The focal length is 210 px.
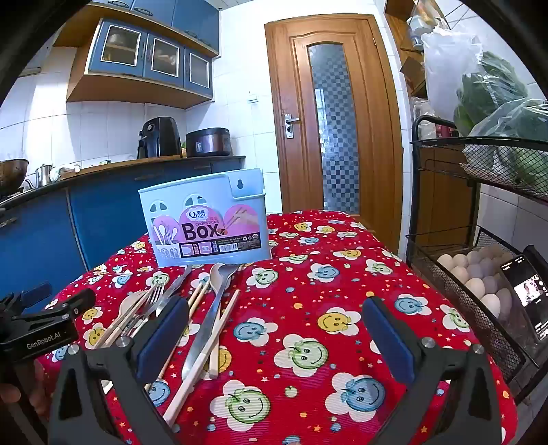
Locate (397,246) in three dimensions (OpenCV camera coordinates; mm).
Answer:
(901, 68, 1357)

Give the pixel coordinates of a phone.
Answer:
[527, 291]

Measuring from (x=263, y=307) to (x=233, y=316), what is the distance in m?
0.03

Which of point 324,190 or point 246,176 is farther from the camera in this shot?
point 324,190

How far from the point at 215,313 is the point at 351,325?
12.6 centimetres

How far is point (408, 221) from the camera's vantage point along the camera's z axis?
1264 mm

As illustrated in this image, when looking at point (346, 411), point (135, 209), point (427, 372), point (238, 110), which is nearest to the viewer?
point (427, 372)

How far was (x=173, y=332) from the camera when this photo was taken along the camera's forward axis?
0.268ft

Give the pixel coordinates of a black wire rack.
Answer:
(480, 284)

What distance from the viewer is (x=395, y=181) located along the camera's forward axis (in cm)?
121.8

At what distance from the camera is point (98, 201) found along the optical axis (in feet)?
1.70

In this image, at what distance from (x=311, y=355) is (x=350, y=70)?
5.244ft

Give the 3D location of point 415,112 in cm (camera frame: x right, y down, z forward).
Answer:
(80.4, -71.7, 83.4)

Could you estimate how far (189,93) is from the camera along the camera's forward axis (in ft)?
3.77

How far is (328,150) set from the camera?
129.9cm

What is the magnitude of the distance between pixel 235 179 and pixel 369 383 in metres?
0.32

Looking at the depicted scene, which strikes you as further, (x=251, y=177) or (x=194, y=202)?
(x=251, y=177)

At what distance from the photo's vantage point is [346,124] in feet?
3.94

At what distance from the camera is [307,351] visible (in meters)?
0.14

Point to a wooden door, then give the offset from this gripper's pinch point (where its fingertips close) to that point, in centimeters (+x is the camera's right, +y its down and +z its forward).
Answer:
[336, 119], offset (41.0, -82.6, 107.8)
